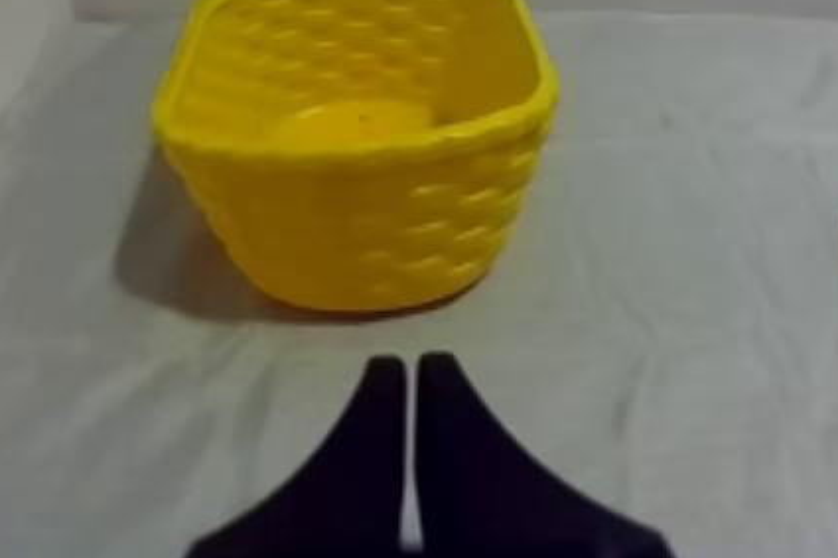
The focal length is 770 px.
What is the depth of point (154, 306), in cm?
40.1
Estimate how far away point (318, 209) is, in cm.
32.4
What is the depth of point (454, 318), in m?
0.388
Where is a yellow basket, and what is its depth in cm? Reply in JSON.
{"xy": [355, 101], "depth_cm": 54.0}
